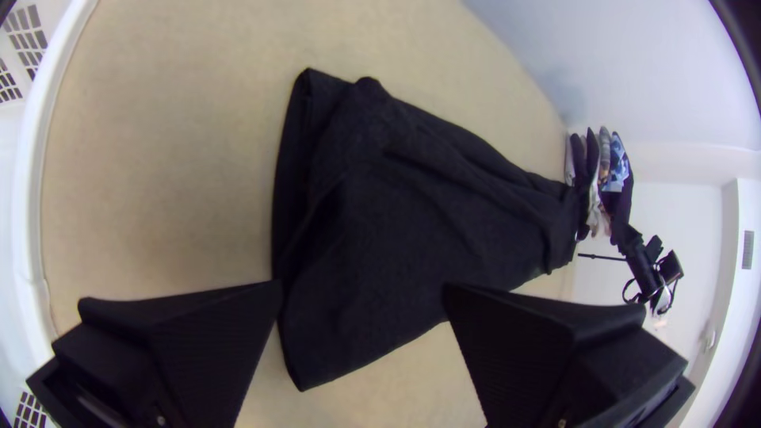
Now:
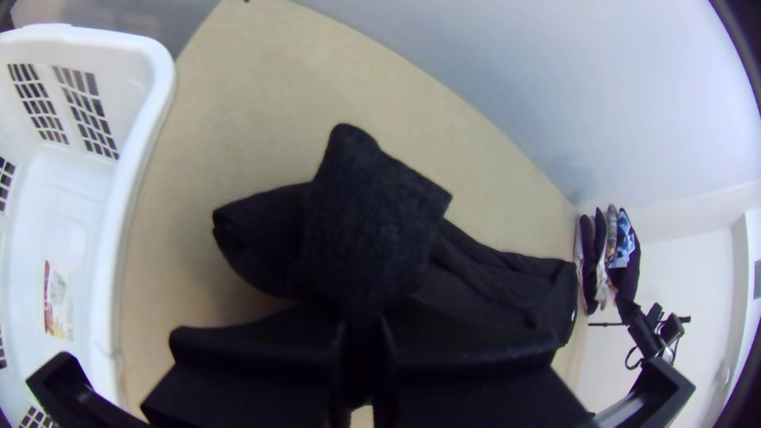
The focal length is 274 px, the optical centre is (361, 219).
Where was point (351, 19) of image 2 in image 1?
out of view
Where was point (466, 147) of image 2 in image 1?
[444, 31]
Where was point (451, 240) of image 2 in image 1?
[431, 121]
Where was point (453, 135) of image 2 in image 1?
[429, 17]
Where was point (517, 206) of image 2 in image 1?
[505, 104]
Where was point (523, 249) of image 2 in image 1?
[514, 151]
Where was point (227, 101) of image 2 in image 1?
out of view
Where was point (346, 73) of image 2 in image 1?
out of view
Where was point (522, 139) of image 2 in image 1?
[507, 47]
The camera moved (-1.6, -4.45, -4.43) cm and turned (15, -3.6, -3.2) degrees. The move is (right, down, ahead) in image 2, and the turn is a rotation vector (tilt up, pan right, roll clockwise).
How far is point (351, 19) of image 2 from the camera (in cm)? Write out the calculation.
Match in image 1: out of view, so can't triangulate
Estimated depth ≈ 35.8 cm
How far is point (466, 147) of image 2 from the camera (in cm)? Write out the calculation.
Match in image 1: (444, 31)
Lens distortion: too large to triangulate
Estimated depth ≈ 33.6 cm
